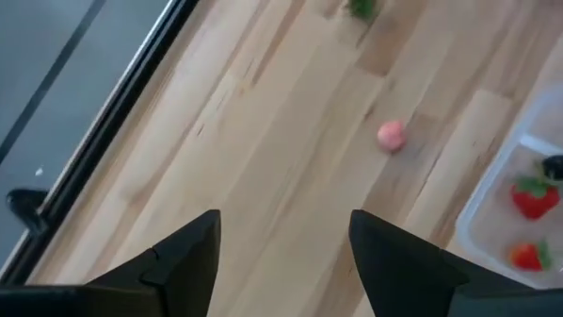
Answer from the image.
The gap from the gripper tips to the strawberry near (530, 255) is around 287 millimetres.
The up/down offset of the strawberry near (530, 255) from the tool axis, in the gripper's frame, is 107 millimetres down.
